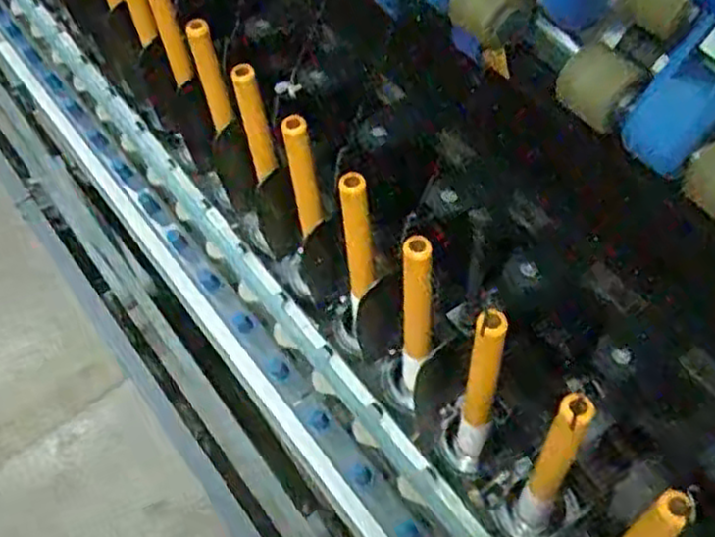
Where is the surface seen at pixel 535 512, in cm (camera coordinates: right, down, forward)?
(13.4, 18.4, 56.7)

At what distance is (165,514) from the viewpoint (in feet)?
4.71

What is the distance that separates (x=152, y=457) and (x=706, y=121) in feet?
4.40

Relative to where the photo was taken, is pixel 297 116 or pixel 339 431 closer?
pixel 297 116

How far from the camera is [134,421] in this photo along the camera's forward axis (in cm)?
145.5

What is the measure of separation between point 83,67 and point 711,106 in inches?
30.69

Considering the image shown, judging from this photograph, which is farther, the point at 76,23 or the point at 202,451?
the point at 202,451

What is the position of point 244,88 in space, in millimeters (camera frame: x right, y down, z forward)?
(-86, -137, 588)

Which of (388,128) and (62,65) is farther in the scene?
(62,65)

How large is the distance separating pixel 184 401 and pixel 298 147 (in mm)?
992

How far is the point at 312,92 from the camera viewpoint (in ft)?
1.75

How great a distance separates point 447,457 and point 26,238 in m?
1.24

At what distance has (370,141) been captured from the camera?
1.687 ft

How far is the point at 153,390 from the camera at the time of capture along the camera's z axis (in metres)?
1.46

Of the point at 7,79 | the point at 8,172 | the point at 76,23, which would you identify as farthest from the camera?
the point at 8,172

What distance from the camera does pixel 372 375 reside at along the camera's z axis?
0.65m

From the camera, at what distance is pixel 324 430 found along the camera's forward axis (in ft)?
2.43

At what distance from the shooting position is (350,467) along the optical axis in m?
0.74

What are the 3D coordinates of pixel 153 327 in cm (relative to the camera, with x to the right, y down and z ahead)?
(-36.5, 10.6, 136.6)

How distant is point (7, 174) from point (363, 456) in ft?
3.66

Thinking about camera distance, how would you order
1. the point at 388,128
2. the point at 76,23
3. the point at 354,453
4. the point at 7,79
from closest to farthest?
the point at 388,128 < the point at 354,453 < the point at 76,23 < the point at 7,79

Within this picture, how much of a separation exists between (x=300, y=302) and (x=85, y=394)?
1.00 meters

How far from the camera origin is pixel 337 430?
28.93 inches
